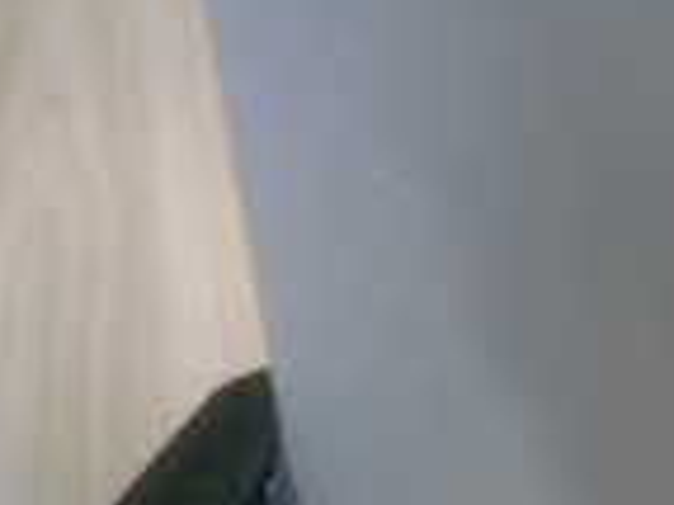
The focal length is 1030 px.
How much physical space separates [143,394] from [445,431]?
137 mm

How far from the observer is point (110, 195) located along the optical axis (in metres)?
0.236

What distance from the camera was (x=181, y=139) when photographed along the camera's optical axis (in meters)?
0.256

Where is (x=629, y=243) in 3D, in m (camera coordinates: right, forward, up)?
(0.013, 0.046, 0.000)

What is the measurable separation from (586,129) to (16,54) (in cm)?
26.2

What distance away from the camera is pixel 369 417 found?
0.061 meters

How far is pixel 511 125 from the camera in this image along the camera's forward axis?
0.046 meters

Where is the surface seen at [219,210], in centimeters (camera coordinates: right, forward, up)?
(-2.4, 23.3, 0.9)

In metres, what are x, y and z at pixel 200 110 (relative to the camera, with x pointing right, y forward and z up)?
(-0.032, 0.267, 0.034)

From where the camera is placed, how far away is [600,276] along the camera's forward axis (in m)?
0.047

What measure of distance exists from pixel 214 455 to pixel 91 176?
171 mm

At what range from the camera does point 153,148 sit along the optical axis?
0.826ft

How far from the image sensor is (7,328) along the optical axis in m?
0.201

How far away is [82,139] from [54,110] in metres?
0.015

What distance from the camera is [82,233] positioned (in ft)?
0.738

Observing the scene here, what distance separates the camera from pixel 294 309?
6.3 centimetres

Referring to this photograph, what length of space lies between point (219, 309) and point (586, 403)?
0.159 metres
